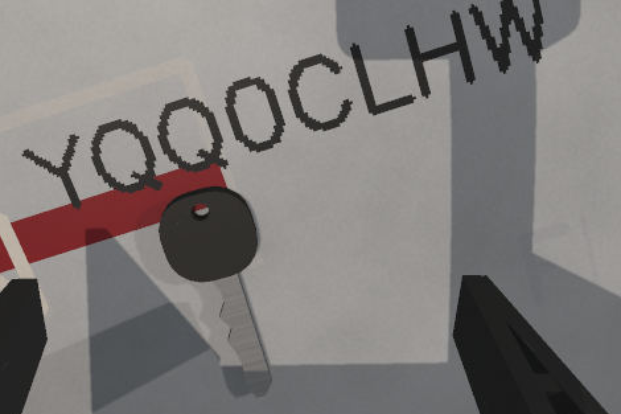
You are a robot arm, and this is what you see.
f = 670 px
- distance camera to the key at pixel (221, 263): 14.8 centimetres.
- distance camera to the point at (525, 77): 14.3 centimetres.
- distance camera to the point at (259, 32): 13.9 centimetres.
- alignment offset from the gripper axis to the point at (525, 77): Right by 5.9 centimetres / up by 3.1 centimetres.
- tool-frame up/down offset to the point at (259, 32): Up by 4.1 centimetres.
